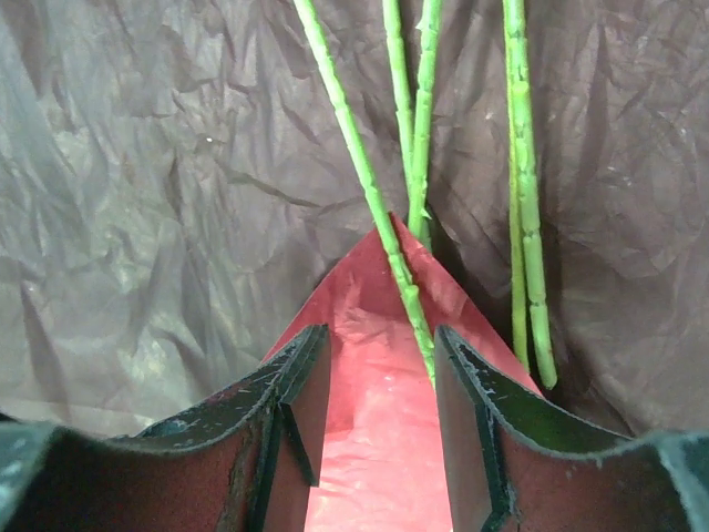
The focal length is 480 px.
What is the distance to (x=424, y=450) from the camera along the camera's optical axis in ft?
0.561

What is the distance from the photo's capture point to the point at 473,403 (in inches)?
3.29

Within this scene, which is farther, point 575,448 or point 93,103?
point 93,103

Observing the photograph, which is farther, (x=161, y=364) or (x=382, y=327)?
(x=161, y=364)

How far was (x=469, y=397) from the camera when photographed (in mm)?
87

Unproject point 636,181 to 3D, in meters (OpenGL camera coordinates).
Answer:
(0.078, 0.024, -0.127)

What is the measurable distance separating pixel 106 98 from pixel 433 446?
217 millimetres

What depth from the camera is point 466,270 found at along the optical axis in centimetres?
15.7

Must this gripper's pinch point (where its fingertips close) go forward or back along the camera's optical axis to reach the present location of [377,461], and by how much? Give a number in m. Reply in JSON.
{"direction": "forward", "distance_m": 0.032}

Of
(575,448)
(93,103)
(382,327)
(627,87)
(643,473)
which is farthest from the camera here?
(93,103)

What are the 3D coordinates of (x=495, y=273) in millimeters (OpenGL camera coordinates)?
(46, -2, -152)

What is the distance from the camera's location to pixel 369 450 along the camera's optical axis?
0.595ft

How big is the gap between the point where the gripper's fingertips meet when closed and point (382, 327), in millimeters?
19

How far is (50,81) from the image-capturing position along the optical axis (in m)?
0.258

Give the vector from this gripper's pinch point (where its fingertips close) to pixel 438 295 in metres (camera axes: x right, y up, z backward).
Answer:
(0.020, 0.012, -0.007)

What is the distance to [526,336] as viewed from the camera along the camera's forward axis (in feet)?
0.492

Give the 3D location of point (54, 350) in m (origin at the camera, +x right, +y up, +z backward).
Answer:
(-0.187, -0.053, -0.312)

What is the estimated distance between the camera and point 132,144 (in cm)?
23.3

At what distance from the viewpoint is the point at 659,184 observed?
4.88 inches

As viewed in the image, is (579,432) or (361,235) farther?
(361,235)

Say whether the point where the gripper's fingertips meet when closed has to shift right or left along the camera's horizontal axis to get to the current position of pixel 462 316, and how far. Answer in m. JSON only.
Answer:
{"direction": "right", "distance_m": 0.027}

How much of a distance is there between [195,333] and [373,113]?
0.458 feet

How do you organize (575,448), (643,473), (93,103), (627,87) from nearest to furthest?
(643,473) < (575,448) < (627,87) < (93,103)

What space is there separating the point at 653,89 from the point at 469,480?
110 mm

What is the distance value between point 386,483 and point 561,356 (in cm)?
8.4

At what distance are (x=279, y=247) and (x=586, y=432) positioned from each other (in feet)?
0.480

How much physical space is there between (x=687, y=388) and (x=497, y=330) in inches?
2.23
